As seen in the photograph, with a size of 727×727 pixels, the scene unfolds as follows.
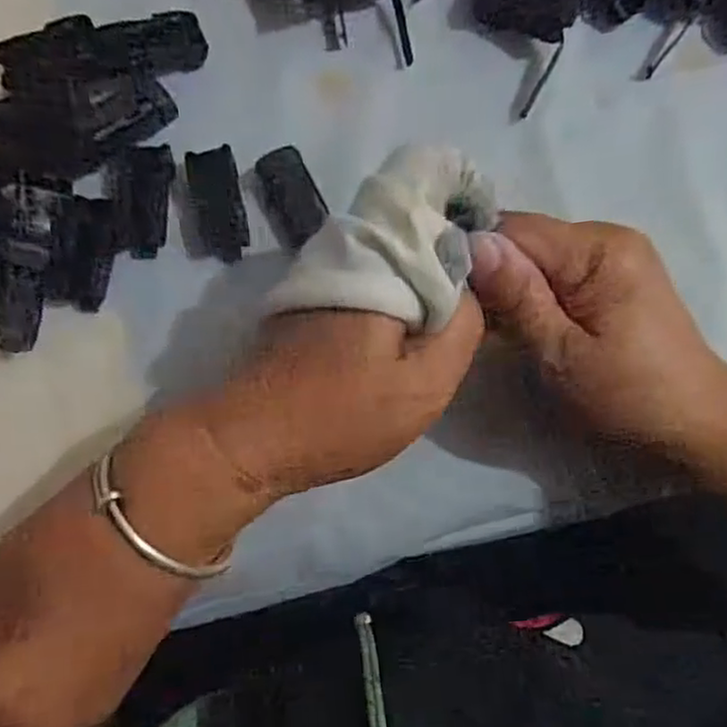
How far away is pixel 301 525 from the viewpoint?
29.6cm

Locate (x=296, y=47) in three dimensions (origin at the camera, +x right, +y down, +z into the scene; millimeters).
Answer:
(-29, -142, 346)

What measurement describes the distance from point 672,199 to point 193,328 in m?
0.225

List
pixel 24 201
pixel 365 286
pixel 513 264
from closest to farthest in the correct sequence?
pixel 365 286 < pixel 513 264 < pixel 24 201

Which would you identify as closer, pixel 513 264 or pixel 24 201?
pixel 513 264

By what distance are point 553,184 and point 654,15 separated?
0.093 m

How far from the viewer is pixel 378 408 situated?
0.694ft

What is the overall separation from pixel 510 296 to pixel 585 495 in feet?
0.325

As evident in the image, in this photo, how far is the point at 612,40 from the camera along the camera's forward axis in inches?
13.28

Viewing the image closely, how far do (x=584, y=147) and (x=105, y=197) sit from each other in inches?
8.57

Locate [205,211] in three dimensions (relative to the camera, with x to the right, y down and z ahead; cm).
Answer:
(-6.8, -6.4, 32.7)

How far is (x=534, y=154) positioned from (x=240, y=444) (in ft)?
0.662

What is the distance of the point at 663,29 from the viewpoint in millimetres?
337

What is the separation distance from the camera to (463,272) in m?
0.221

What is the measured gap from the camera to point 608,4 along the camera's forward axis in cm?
33.8

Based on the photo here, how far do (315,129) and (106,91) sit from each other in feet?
0.305

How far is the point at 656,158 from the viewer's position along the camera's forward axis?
0.329m

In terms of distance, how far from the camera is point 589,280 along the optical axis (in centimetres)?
23.6

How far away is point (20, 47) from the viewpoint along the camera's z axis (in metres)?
0.340

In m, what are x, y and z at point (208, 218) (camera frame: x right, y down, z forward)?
(-0.067, -0.061, 0.326)

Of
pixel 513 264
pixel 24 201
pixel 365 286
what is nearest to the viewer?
pixel 365 286

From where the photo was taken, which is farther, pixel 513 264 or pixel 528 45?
pixel 528 45
